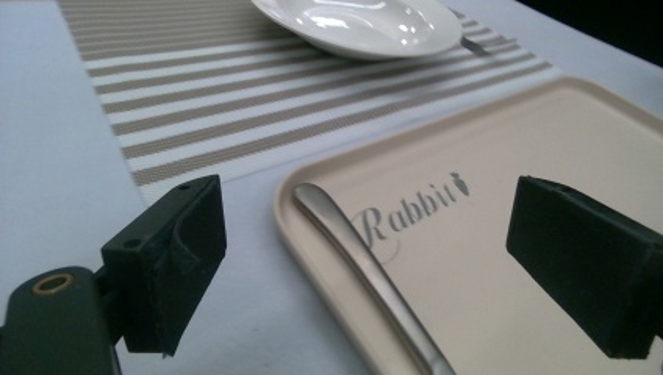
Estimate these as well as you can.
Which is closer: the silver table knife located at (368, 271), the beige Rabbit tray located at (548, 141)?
The silver table knife.

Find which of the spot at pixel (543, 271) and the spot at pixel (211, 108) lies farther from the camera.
The spot at pixel (211, 108).

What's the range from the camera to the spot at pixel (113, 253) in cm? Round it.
Approx. 6 centimeters.

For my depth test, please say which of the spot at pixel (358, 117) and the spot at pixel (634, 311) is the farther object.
The spot at pixel (358, 117).

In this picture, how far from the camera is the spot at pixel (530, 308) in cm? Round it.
Approx. 17 centimeters.

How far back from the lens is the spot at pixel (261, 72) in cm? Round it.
Approx. 27 centimeters.

